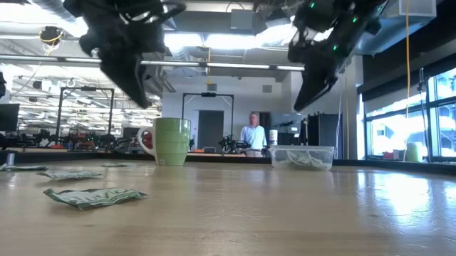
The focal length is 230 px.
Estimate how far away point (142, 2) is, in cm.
39.3
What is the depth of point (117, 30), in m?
0.306
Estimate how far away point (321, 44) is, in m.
0.449
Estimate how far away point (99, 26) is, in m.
0.304
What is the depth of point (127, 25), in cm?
38.2
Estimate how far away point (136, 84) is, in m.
0.371
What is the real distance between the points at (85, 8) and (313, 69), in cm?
40.3
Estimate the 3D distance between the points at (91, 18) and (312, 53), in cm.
36.4
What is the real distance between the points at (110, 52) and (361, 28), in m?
0.436
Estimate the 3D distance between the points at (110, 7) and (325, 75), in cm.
39.0
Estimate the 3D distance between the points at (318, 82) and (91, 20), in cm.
40.7
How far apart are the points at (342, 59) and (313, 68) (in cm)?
6.2
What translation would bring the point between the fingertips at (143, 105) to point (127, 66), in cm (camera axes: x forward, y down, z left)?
-1.9, -6.1, 1.9
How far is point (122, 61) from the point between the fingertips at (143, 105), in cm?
7.6
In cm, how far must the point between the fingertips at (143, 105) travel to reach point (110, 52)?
9.2
